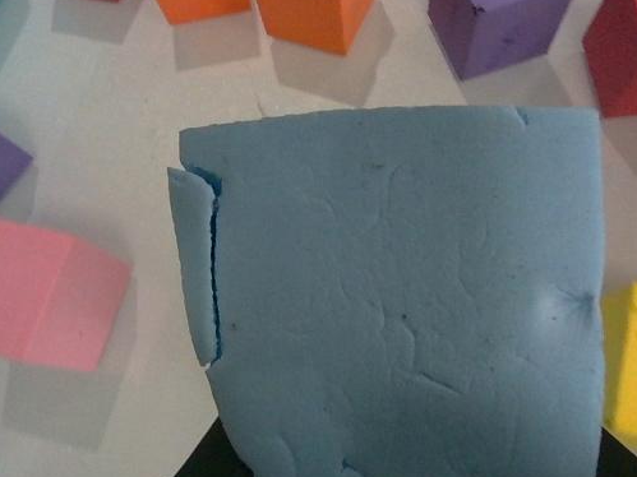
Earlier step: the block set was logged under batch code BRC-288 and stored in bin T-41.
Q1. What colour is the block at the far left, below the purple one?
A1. Pink

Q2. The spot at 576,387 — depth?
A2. ~6.3 centimeters

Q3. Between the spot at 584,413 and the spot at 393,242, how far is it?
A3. ~3.2 centimeters

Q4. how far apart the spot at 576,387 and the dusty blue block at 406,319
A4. ~2.3 centimeters

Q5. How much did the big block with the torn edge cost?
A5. The photo can't show what the block cost, so I can't tell.

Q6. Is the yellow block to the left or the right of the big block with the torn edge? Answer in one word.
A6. Right

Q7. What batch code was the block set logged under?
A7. BRC-288

